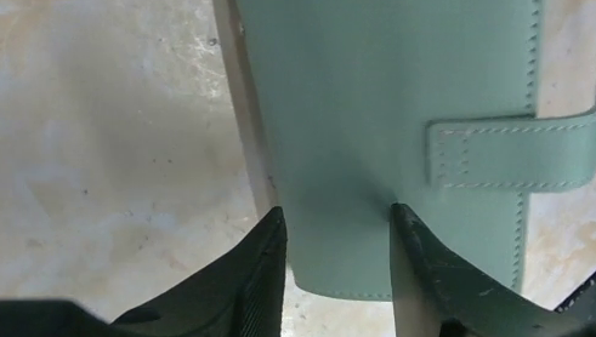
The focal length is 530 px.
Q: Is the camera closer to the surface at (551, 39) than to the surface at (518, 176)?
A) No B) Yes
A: A
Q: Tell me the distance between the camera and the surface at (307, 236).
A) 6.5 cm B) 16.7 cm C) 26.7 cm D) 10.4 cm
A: B
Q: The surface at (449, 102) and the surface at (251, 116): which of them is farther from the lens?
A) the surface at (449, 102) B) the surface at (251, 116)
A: B
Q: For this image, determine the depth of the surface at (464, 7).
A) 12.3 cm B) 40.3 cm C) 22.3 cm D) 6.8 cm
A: A
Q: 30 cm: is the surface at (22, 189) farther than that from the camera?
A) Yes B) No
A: B
